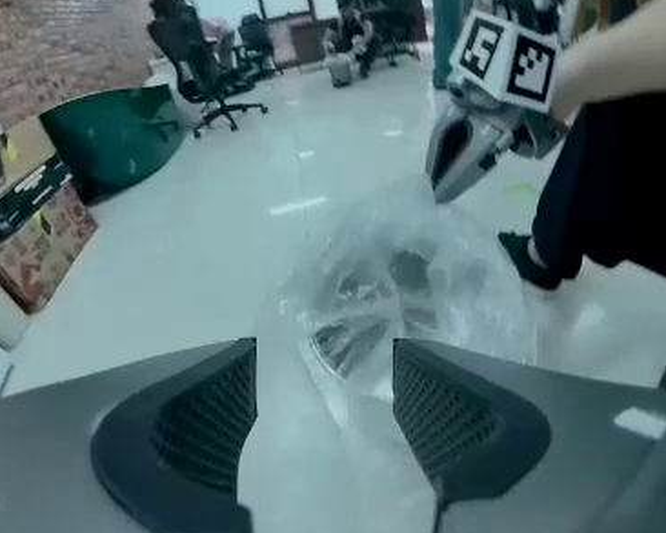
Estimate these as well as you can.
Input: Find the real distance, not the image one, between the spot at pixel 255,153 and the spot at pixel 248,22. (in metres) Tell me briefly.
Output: Looks like 3.72 m.
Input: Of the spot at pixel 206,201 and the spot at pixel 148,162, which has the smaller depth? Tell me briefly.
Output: That would be the spot at pixel 206,201.
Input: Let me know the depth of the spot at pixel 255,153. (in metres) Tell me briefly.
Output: It's about 1.51 m away.
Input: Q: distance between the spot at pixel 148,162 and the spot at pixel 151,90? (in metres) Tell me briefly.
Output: It's about 0.56 m.
